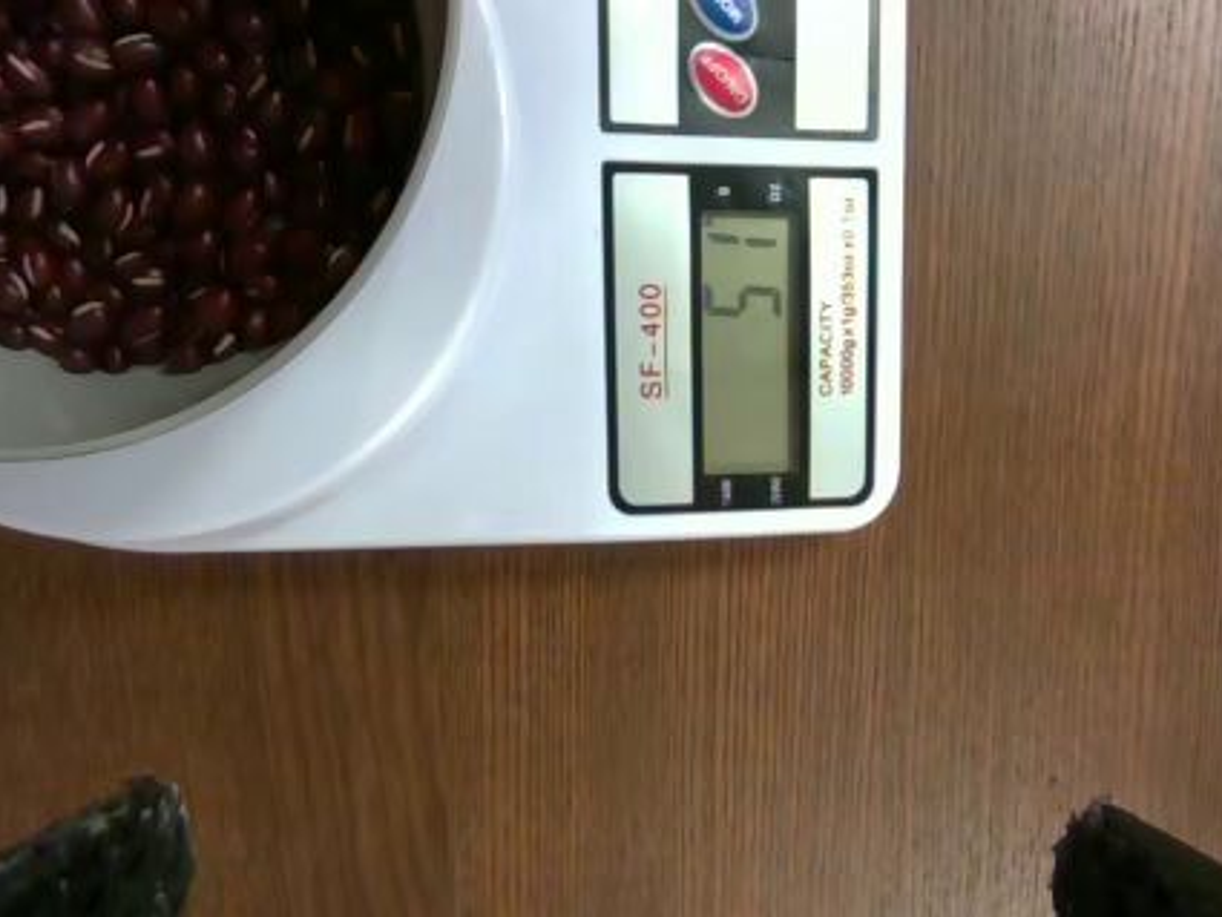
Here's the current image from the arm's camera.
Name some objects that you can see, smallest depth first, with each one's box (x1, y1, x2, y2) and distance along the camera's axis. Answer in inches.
- red bean: [0, 52, 55, 101]; 5.8 in
- red bean: [112, 32, 167, 75]; 5.8 in
- red bean: [66, 98, 115, 149]; 5.9 in
- red bean: [17, 103, 66, 149]; 5.9 in
- red bean: [127, 78, 170, 126]; 5.9 in
- red bean: [167, 63, 204, 115]; 5.9 in
- red bean: [83, 138, 129, 184]; 5.9 in
- red bean: [66, 302, 115, 348]; 6.0 in
- red bean: [193, 285, 242, 333]; 6.0 in

